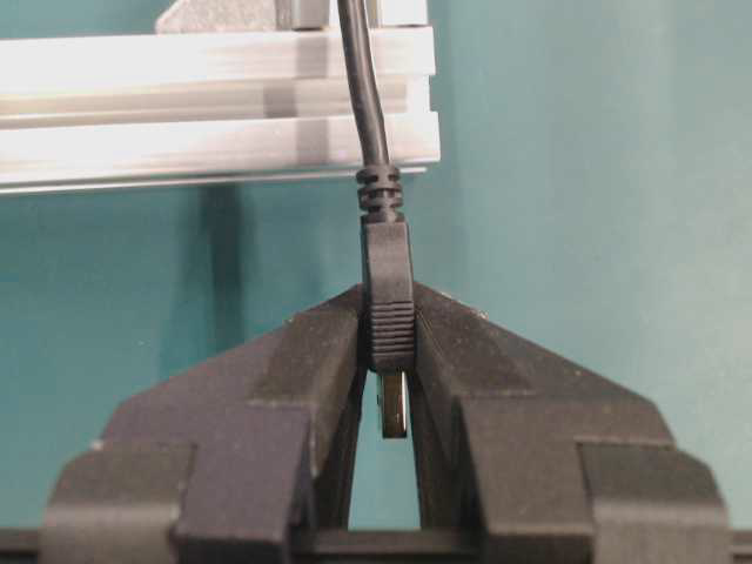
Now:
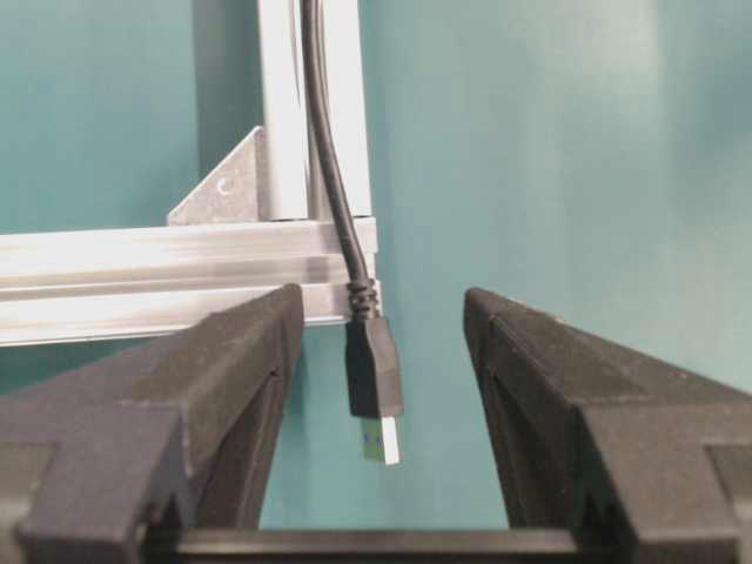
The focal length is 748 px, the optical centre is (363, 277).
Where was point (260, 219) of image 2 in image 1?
[279, 27]
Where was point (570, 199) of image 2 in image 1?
[677, 20]
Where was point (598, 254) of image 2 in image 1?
[709, 92]
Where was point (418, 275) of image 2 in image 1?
[481, 115]
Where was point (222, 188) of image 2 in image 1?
out of view
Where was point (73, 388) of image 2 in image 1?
on the gripper
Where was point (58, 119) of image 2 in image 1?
out of view
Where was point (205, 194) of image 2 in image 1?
out of view
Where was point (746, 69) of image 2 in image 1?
out of view
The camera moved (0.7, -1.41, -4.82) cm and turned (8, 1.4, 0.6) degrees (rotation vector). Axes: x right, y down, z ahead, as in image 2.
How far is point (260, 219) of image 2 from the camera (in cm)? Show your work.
Same point in image 1: (279, 27)
Lens distortion: small
Corrected for the turn = (279, 27) rotated by (-8, -1.4, -0.6) degrees = (262, 139)
Parallax in y = 139 − 219 = -80 px
Pixels from centre = 139 − 277 = -138 px
Depth = (focal length × move down − pixels from centre × move ahead) / parallax = (748 × (-1.41) − (-138) × (-4.82)) / (-80) = (-1054.68 − 665.16) / (-80) = -1719.84 / (-80) = 21.5 cm
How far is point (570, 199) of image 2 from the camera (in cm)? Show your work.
Same point in image 1: (677, 20)
Lens distortion: small
Corrected for the turn = (677, 20) rotated by (-8, -1.4, -0.6) degrees = (643, 131)
Parallax in x = 643 − 570 = 73 px
Pixels from centre = 643 − 363 = 280 px
Depth = (focal length × move right − pixels from centre × move ahead) / parallax = (748 × 0.7 − 280 × (-4.82)) / 73 = (523.6 − (-1349.6)) / 73 = 1873.2 / 73 = 25.7 cm
